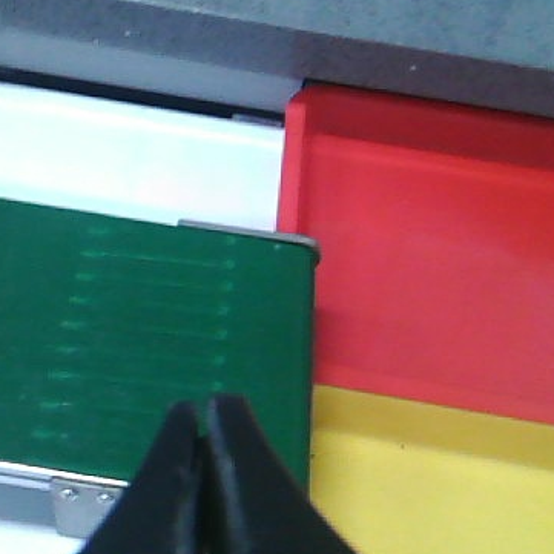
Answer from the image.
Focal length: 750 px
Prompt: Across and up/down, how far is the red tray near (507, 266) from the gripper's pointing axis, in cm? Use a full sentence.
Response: To line the gripper up with the red tray near (507, 266) in its own frame, it should move 19.9 cm to the right and 11.5 cm down.

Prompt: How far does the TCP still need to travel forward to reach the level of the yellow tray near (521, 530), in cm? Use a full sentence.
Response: Along the tool axis, the yellow tray near (521, 530) sits beyond the tool tip by 22.0 cm.

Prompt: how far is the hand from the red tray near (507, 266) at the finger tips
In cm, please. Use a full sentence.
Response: From the fingertips, the distance to the red tray near (507, 266) comes to 43.7 cm.

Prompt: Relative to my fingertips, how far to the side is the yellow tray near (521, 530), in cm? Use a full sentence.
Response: The left/right gap between the gripper fingers and the yellow tray near (521, 530) measures 16.1 cm to the right.

